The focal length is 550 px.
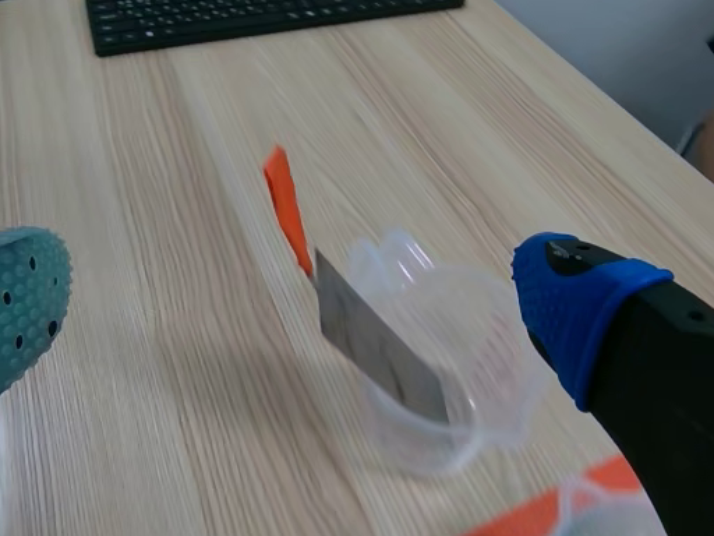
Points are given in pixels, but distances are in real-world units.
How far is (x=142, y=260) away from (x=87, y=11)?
33.9 cm

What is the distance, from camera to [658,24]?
2.421 ft

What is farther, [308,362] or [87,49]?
[87,49]

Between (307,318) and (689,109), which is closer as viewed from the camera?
(307,318)

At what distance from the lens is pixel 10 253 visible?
9.1 centimetres

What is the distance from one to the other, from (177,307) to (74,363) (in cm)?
7.1

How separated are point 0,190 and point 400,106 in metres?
0.35

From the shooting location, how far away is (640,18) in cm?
73.8

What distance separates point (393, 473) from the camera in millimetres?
314

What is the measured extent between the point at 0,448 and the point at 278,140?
1.007ft

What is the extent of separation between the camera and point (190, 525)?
0.29 metres

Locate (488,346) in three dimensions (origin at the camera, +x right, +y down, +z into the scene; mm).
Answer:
(88, 52, 369)

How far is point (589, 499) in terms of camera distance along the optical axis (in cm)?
31.4

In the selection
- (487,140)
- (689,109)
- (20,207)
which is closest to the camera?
(20,207)

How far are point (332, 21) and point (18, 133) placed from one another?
1.123 ft

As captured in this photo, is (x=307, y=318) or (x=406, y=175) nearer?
(x=307, y=318)

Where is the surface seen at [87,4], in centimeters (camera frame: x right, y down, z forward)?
(-29.0, -28.2, 55.9)

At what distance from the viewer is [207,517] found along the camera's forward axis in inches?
11.49

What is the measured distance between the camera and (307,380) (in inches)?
13.56

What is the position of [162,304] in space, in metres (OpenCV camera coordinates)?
(-0.132, 0.025, 0.368)

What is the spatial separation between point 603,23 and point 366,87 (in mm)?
437

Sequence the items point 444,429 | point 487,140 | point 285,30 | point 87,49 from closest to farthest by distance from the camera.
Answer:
1. point 444,429
2. point 487,140
3. point 87,49
4. point 285,30

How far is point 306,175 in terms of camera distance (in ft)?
1.49
